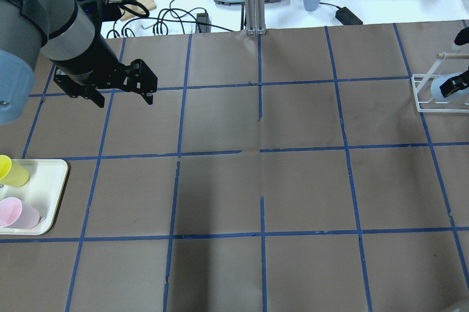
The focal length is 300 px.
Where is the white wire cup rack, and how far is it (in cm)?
(442, 56), 77.8 cm
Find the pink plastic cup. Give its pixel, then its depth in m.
(11, 212), 0.799 m
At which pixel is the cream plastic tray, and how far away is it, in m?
(44, 187), 0.869 m
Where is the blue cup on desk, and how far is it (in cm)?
(311, 5), 119.1 cm
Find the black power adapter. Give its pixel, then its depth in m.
(344, 15), 1.164 m
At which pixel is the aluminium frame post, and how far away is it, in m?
(255, 11), 0.977 m
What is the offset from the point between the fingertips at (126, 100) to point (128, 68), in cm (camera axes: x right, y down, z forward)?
4.5, -3.2, -9.7
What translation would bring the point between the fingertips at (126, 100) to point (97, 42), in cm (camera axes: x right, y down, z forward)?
2.9, -5.0, -15.8
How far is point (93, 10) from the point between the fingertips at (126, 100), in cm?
16.9
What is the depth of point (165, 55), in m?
1.051
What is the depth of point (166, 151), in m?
0.902
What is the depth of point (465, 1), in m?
1.181
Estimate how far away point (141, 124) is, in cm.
94.3
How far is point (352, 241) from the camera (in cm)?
76.8
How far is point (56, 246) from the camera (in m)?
0.802
